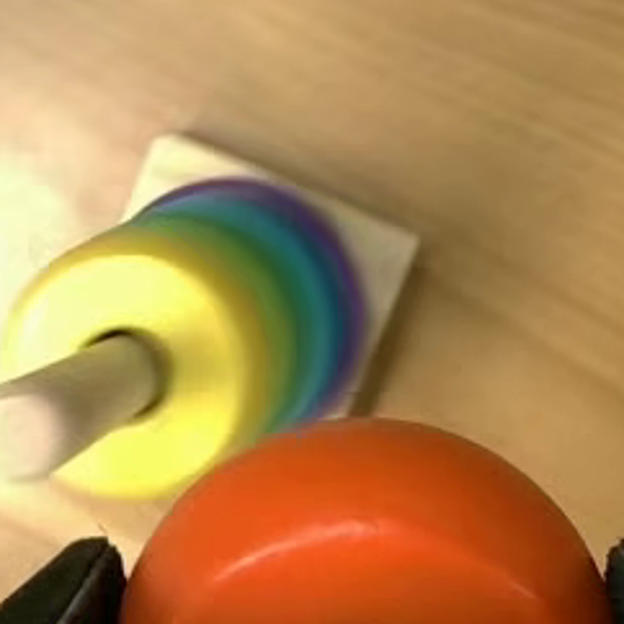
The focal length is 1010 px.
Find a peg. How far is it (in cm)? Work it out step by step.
Location: (73, 406)
Edge pixels: (47, 364), (96, 442)
Span in pixels = sqrt((96 - 47)**2 + (442 - 364)**2) = 92 px
True span ~ 1.3 cm
Distance = focal length * true span / span in pixels = 1010 * 1.3 / 92 = 14.3 cm
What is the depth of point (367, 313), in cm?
29.1
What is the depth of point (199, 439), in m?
0.182
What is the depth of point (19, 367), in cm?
18.3
